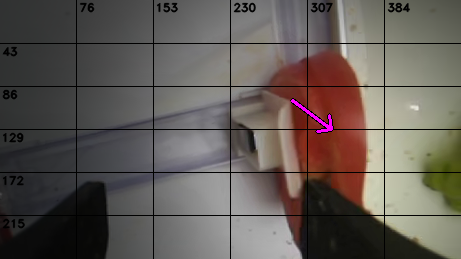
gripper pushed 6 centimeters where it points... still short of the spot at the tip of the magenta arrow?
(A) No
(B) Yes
(A)
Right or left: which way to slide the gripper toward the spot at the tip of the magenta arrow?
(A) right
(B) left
(A)
